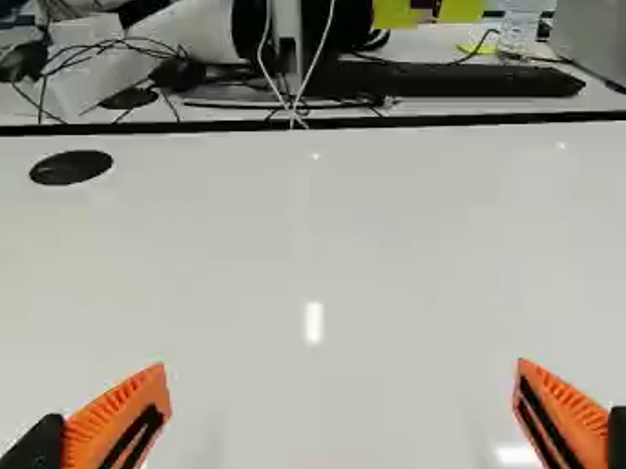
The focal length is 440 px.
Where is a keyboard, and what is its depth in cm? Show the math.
Pixel: (345, 79)
Edges: (311, 80), (583, 80)
Size in the image = 583 - 311 = 272 px
True size ≈ 43.4 cm
Distance from the camera = focal length · true size / size in the image = 440 · 43.4 / 272 = 70.2 cm
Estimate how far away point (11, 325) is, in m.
0.310
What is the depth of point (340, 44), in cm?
85.0
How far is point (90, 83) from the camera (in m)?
0.595
